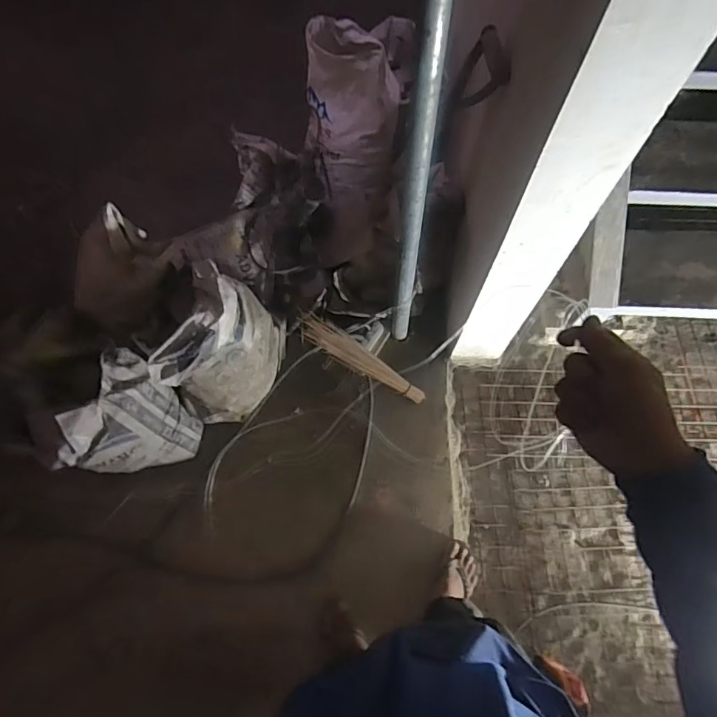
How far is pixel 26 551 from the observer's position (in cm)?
135.4

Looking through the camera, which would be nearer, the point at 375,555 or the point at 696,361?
the point at 375,555

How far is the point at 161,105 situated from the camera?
202.9 centimetres

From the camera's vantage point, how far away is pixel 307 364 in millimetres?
1525

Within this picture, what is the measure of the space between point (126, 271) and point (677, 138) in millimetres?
1713

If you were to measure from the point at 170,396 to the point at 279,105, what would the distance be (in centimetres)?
157.8

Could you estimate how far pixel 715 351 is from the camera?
1701mm

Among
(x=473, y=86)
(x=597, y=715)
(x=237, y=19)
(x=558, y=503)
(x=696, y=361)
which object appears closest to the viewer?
(x=473, y=86)

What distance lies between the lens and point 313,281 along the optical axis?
162.4cm

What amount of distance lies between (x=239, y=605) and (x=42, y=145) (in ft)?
5.643

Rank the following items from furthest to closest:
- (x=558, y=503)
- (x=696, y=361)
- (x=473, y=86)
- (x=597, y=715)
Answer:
(x=696, y=361)
(x=558, y=503)
(x=597, y=715)
(x=473, y=86)

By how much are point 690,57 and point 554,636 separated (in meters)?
1.327

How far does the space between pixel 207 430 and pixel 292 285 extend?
53.3 centimetres

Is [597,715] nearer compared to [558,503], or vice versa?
[597,715]

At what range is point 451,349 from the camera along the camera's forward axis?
1555mm

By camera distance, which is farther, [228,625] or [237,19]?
[237,19]

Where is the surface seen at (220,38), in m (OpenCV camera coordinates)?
(-0.567, -1.317, 2.043)

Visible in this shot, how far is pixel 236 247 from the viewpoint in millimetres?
1609

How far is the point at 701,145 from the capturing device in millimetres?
1586

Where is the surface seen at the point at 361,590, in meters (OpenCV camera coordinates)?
(0.007, 0.627, 1.344)

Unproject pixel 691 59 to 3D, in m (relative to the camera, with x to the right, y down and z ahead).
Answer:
(0.433, -0.389, 0.647)

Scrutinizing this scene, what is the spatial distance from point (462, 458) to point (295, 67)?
185.8 centimetres

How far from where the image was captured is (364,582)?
1.357 metres
